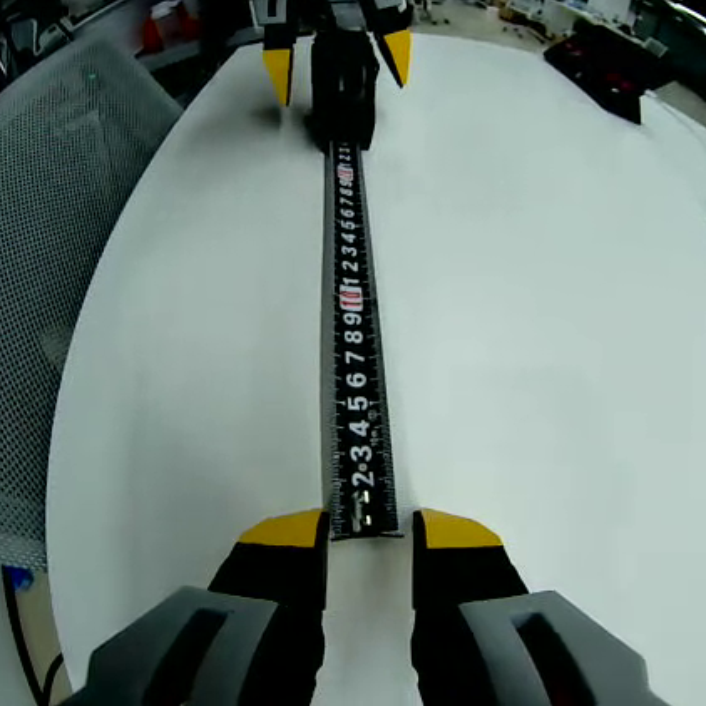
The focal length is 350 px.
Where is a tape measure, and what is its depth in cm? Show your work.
Pixel: (353, 365)
Endpoints: (322, 342), (381, 337)
Size in pixels = √((381 - 322)² + (342 - 337)²) = 59 px
Physical size ≈ 2.6 cm
Depth = focal length × physical size / size in pixels = 350 × 2.6 / 59 = 15.4 cm
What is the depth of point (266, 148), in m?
0.237
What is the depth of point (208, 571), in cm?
11.3
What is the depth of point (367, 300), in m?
0.169
